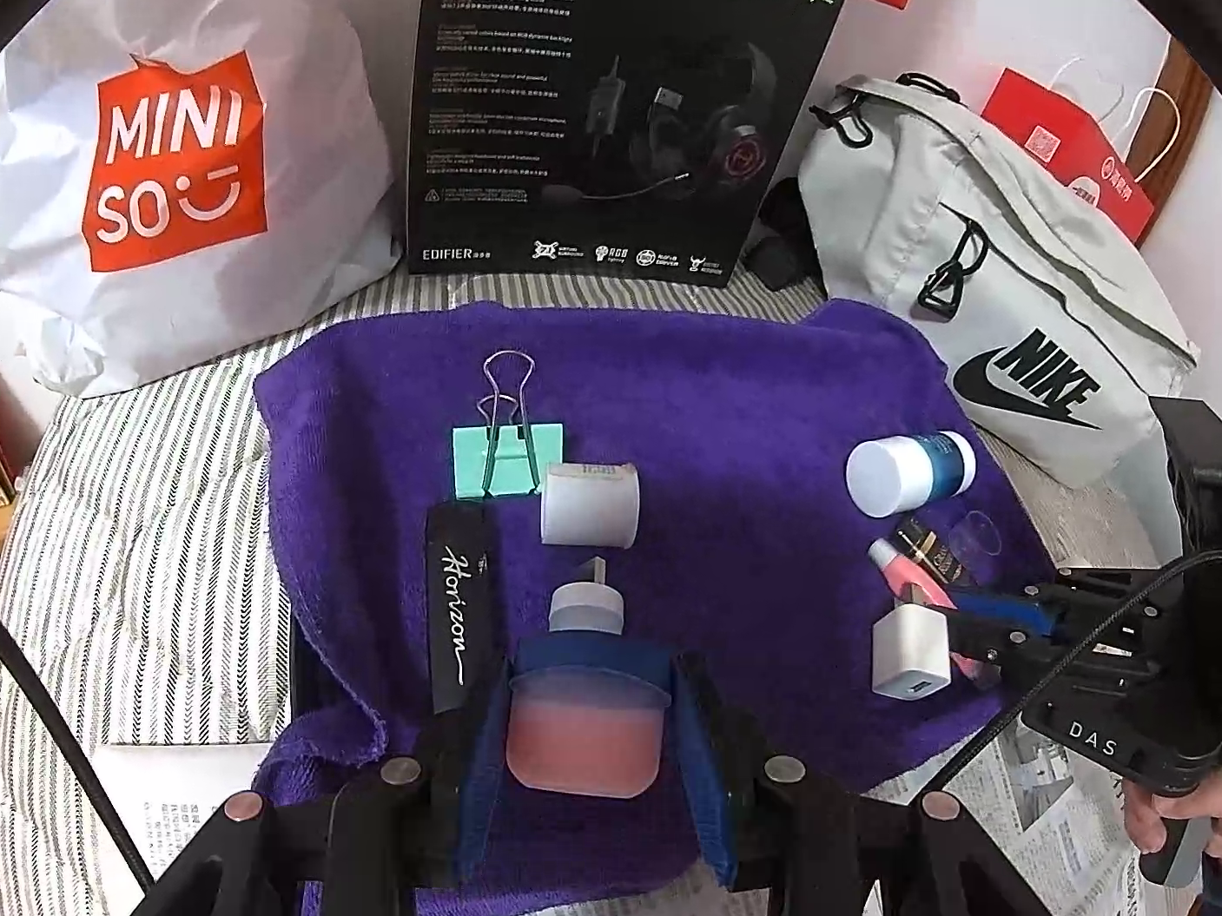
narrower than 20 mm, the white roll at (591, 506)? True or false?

False

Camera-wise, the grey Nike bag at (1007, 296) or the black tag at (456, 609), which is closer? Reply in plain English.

In the comparison between the grey Nike bag at (1007, 296) and the black tag at (456, 609), the closer to the camera is the black tag.

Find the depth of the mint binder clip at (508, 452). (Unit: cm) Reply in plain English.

The range from the camera to the mint binder clip at (508, 452) is 19.4 cm.

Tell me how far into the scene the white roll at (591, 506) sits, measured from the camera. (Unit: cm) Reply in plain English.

The white roll at (591, 506) is at a depth of 17.6 cm.

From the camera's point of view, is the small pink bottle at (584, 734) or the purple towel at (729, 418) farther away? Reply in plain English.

Between the purple towel at (729, 418) and the small pink bottle at (584, 734), the one lying at greater depth is the purple towel.

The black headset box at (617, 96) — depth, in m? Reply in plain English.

The range from the camera to the black headset box at (617, 96) is 0.202 m.

